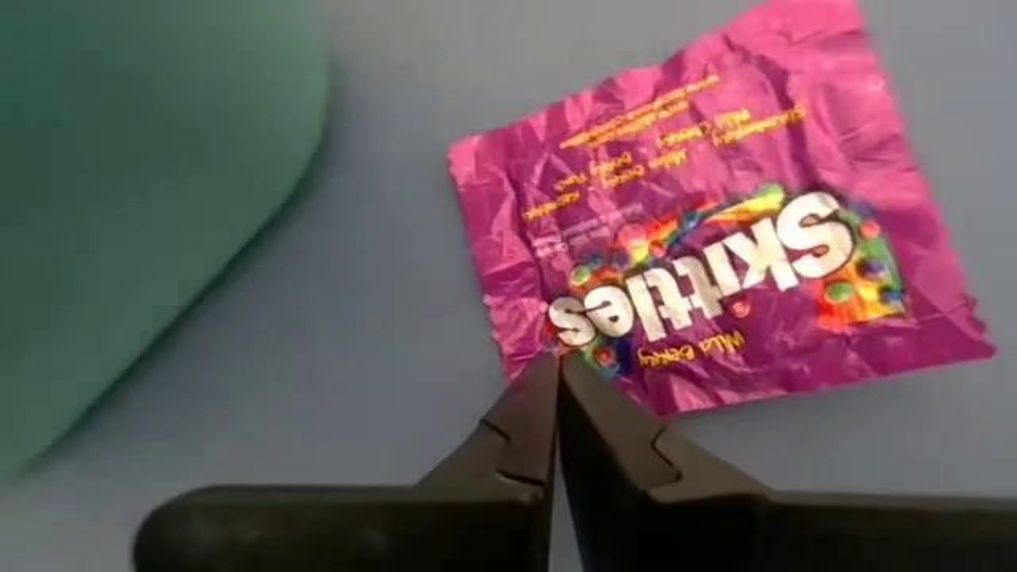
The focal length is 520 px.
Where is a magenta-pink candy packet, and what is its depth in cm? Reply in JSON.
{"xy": [707, 232], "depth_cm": 10.4}
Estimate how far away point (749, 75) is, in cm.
10.6
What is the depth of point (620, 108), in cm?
11.4
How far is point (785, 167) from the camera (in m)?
0.10
